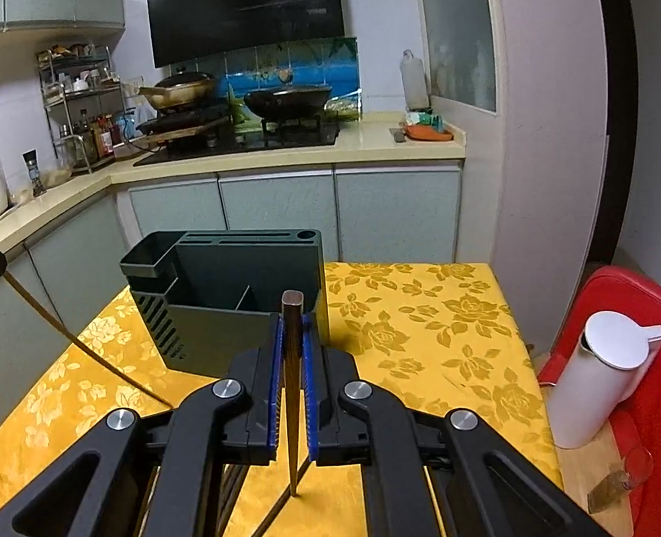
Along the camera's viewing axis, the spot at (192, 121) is 40.3 inches out.
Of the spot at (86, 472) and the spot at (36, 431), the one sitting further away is the spot at (36, 431).
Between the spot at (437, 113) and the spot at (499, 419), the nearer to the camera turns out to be the spot at (499, 419).
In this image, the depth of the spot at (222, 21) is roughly 41.4 inches.
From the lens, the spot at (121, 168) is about 41.5 inches away.
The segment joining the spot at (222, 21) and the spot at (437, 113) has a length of 36.9 inches.
